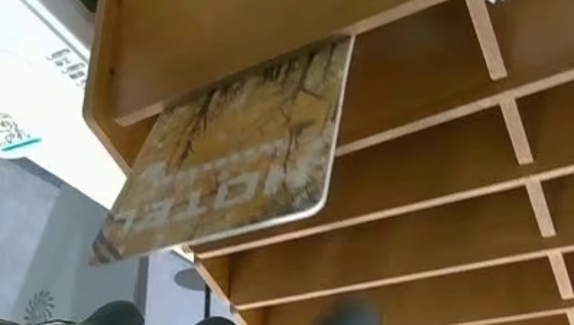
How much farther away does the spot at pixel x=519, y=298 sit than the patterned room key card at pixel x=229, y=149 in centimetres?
5.9

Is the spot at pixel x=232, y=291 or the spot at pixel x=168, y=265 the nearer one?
spot at pixel x=232, y=291

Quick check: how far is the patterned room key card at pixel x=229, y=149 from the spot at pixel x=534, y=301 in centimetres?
11.0

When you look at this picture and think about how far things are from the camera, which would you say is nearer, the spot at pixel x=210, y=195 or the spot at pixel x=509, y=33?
spot at pixel x=210, y=195

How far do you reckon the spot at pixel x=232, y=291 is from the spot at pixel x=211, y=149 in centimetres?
8.8

